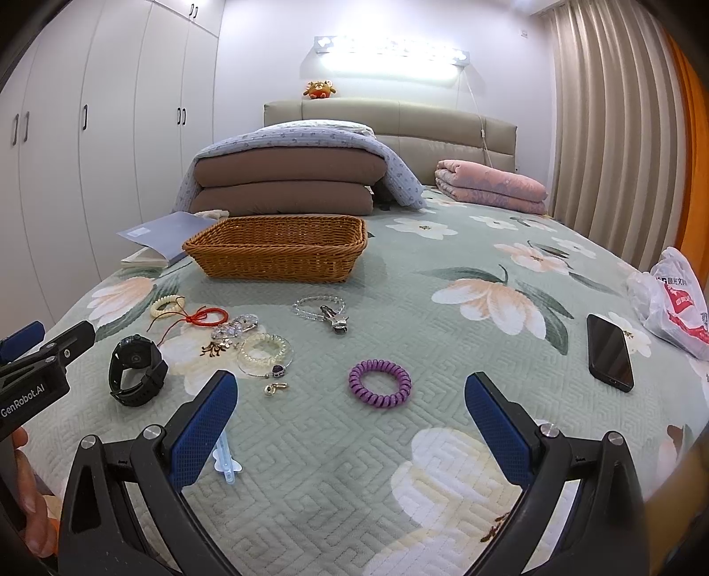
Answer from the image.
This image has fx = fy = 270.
Say the depth of pixel (207, 226). (Unit: millimetres) No need to be exact. Reply in plain English.
Answer: The picture puts pixel (207, 226) at a depth of 595 millimeters.
Is the black watch at (135, 370) less than 400 millimeters away from where the picture was taken? (Y/N)
Answer: Y
Compute the depth difference, the pink blanket at (492, 180) minus the small earring at (275, 388). (Unit: millimetres) No need to be exact. Reply in plain English.
Answer: Seen from the camera, the pink blanket at (492, 180) lies further off than the small earring at (275, 388) by about 965 millimeters.
From the camera, how far is the empty wicker basket at (277, 253) in millimetres? No need to be exact. Reply in plain English.
Answer: In this image, the depth of the empty wicker basket at (277, 253) is roughly 342 millimeters.
Is pixel (185, 114) farther from the camera than pixel (254, 318), or is it the other way around? Reply in plain English.
Answer: Of pixel (185, 114) and pixel (254, 318), the more remote from the camera is pixel (185, 114).
I need to know: is pixel (188, 251) nearer the camera than pixel (154, 329) is? (Y/N)
Answer: N
Where along the depth axis is pixel (315, 124), counting from the camera in millimetres? No need to be exact. Reply in plain English.
Answer: From the viewpoint of this photo, pixel (315, 124) is 1195 millimeters away.
Quick one: depth of pixel (335, 97) in millimetres? No need to be exact. Reply in plain English.
Answer: Pixel (335, 97) has a depth from the camera of 1587 millimeters.
